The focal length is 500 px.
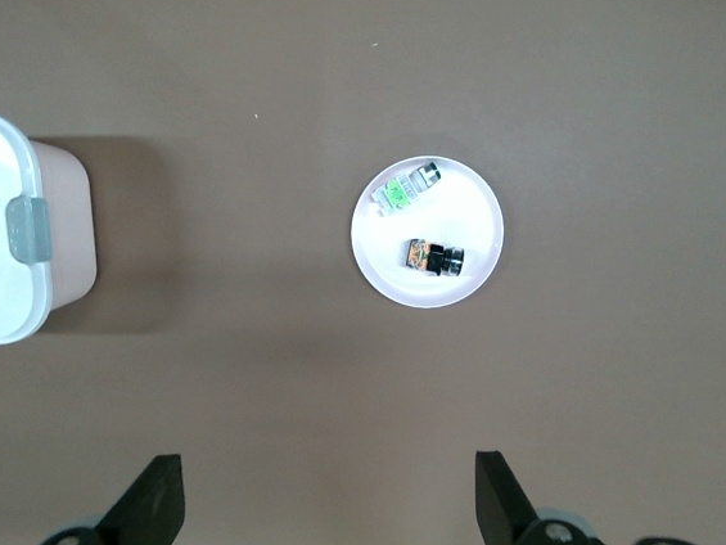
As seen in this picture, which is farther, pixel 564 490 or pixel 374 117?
pixel 564 490

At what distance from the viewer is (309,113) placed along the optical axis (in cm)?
61.2

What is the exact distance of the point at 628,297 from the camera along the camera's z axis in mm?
619

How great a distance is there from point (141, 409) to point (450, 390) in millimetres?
423

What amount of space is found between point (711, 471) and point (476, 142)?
52.9cm

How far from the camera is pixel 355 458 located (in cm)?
67.1

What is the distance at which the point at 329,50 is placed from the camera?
60.0cm

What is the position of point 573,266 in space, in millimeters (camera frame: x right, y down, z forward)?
(262, -7, 618)

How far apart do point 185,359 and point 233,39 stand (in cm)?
41.3

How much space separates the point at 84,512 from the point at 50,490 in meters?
0.057

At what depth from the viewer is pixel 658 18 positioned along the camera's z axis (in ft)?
1.882

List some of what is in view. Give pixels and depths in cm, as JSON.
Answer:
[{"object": "pink plate", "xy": [468, 215], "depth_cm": 61.4}]

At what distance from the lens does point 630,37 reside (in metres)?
0.578

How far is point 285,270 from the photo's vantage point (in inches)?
25.23

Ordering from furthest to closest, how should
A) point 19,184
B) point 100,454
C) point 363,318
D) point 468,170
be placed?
1. point 100,454
2. point 363,318
3. point 468,170
4. point 19,184

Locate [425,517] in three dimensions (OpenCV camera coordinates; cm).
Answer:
(8.7, 33.8, 67.7)

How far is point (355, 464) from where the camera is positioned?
67.2 cm

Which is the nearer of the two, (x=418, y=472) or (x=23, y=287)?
(x=23, y=287)
